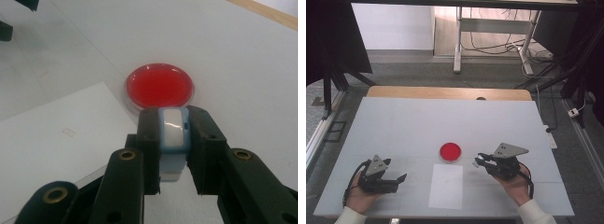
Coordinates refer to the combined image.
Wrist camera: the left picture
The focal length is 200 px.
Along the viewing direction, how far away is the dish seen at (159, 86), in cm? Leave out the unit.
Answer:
23
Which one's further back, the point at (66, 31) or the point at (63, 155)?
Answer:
point at (66, 31)
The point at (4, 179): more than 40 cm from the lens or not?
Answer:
Nope.
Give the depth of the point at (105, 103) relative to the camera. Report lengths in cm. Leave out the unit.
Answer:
23
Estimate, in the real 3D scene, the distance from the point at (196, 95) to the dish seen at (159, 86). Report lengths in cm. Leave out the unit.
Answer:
5
